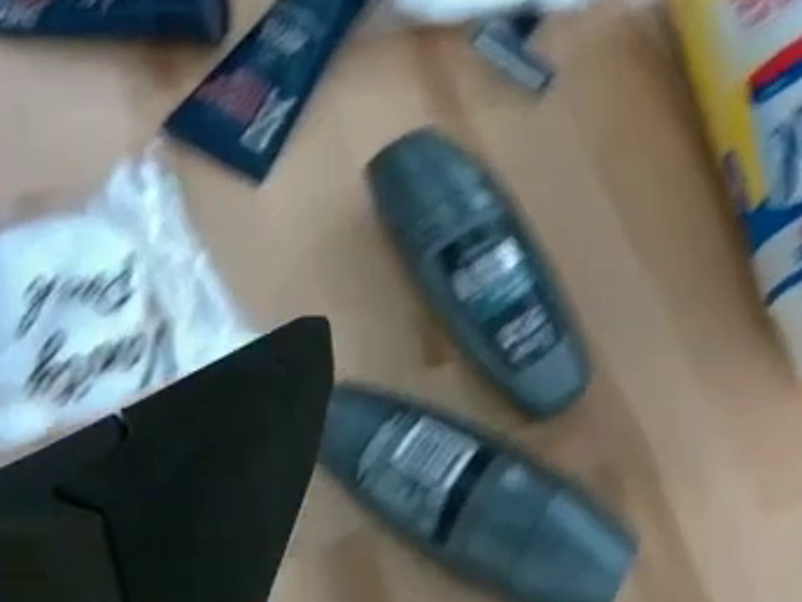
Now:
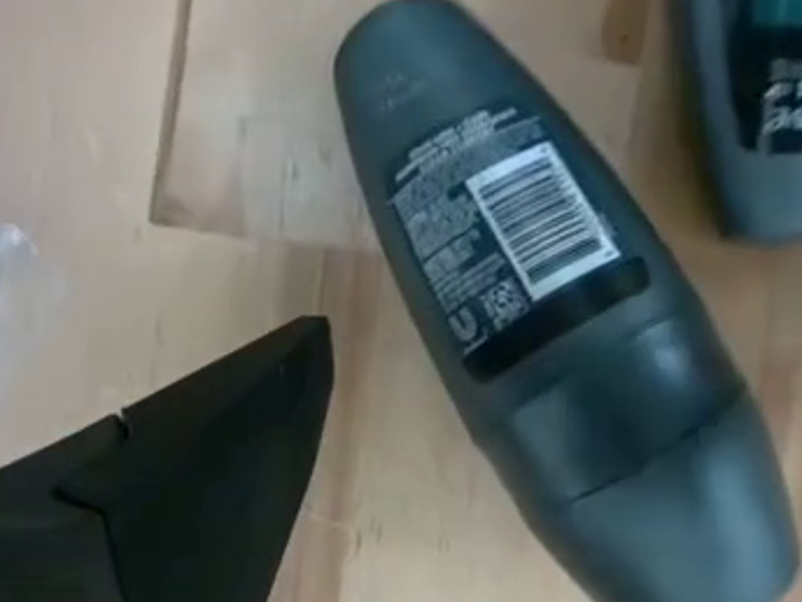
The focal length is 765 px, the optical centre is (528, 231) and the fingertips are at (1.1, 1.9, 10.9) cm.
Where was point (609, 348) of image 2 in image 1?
[490, 492]
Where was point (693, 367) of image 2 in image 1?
[532, 480]
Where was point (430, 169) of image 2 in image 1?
[371, 463]
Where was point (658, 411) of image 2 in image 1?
[526, 509]
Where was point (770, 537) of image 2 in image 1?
[611, 536]
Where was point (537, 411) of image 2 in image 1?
[474, 541]
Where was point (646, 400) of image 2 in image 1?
[518, 505]
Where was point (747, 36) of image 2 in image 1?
[484, 325]
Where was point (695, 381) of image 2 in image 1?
[536, 485]
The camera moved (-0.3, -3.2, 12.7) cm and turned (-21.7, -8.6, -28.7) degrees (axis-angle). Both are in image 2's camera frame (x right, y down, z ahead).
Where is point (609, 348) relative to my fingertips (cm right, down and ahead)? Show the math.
Same point in image 1: (490, 492)
Lens distortion: small
With the camera's turn undone = (490, 492) rotated by (21.7, 8.6, 28.7) degrees = (556, 184)
Parallax in y = 184 - 348 = -164 px
Pixels from centre = 184 - 231 = -47 px
Depth = (focal length * move down - pixels from centre * move ahead) / parallax = (765 * (-3.2) - (-47) * 12.7) / (-164) = (-2448 - (-596.9)) / (-164) = -1851.1 / (-164) = 11.3 cm
Right of the camera = (x - centre x) * depth / focal length = (609 - 528) * 11.3 / 765 = 1.2 cm
Down from the camera = (y - centre y) * depth / focal length = (348 - 231) * 11.3 / 765 = 1.7 cm
Offset = (right, down, depth) - fingertips = (1.2, 1.7, 11.3) - (1.1, 1.9, 10.9) = (0.1, -0.2, 0.4) cm
Between the fingers? yes
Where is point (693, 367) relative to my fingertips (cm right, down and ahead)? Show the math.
Same point in image 1: (532, 480)
Lens distortion: small
With the camera's turn undone = (532, 480) rotated by (21.7, 8.6, 28.7) degrees = (596, 194)
Parallax in y = 194 - 367 = -173 px
Pixels from centre = 194 - 231 = -37 px
Depth = (focal length * move down - pixels from centre * move ahead) / parallax = (765 * (-3.2) - (-37) * 12.7) / (-173) = (-2448 - (-469.9)) / (-173) = -1978.1 / (-173) = 11.4 cm
Right of the camera = (x - centre x) * depth / focal length = (693 - 528) * 11.4 / 765 = 2.5 cm
Down from the camera = (y - centre y) * depth / focal length = (367 - 231) * 11.4 / 765 = 2.0 cm
Offset = (right, down, depth) - fingertips = (2.5, 2.0, 11.4) - (1.1, 1.9, 10.9) = (1.4, 0.1, 0.5) cm
Between the fingers? yes
